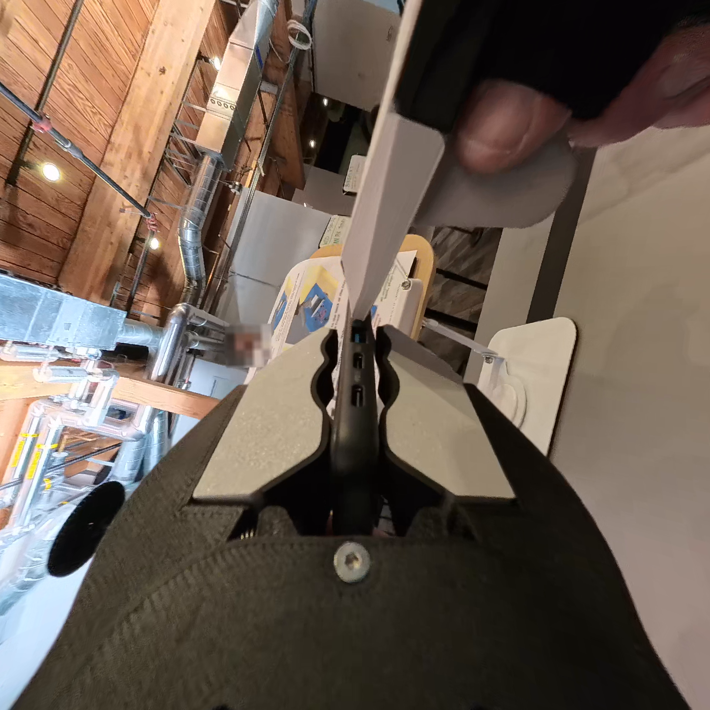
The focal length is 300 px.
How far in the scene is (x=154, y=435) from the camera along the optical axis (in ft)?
10.629

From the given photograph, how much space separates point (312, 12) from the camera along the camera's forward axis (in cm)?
483.8

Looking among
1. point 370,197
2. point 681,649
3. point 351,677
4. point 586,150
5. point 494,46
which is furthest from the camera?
point 586,150

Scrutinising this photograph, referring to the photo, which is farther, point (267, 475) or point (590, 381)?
point (590, 381)

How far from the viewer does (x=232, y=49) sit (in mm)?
2991

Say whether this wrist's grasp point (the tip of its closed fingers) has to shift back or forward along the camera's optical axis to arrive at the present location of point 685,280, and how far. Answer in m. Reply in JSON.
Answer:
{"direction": "forward", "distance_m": 0.077}

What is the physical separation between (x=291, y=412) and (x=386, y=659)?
0.054m

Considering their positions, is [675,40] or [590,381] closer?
[675,40]

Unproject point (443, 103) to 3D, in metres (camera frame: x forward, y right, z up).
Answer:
(0.064, 0.019, 0.054)

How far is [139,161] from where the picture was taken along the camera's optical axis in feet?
8.673

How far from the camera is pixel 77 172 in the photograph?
2.458 m

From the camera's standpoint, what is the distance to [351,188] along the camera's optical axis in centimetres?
151.4

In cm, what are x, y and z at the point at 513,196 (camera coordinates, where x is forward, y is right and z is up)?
(8.7, 4.6, 4.6)

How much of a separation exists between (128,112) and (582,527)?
3964 millimetres

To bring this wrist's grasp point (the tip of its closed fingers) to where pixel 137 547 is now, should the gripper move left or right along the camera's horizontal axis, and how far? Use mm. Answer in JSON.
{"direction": "left", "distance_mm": 40}

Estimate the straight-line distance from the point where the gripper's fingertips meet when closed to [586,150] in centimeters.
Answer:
44.5

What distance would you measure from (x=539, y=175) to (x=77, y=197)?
143.43 inches

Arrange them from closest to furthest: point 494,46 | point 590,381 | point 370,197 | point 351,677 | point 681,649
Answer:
1. point 351,677
2. point 494,46
3. point 370,197
4. point 681,649
5. point 590,381

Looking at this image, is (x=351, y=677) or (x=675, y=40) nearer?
(x=351, y=677)

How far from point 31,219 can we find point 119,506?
224.4 cm

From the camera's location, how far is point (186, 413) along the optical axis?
8.329ft

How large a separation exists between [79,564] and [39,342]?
3.884 ft

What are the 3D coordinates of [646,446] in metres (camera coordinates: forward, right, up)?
(0.213, 0.209, -0.065)

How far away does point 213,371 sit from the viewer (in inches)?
151.66

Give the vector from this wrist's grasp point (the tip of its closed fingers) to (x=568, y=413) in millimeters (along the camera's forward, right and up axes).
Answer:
(144, 205, -67)

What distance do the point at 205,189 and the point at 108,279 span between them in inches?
48.85

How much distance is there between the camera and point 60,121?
2215 millimetres
